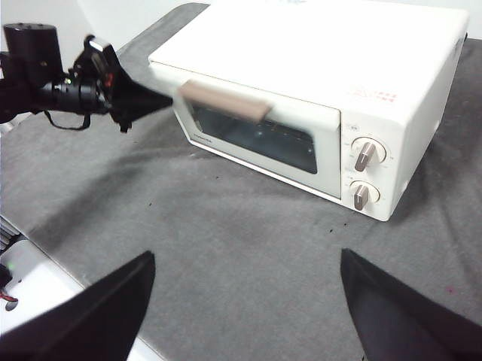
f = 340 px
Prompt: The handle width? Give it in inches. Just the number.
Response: 1.0

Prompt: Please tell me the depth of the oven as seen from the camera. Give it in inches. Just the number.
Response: 16.0

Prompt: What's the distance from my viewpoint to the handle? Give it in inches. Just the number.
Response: 16.4

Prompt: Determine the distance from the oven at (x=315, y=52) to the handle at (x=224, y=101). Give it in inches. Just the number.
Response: 4.9

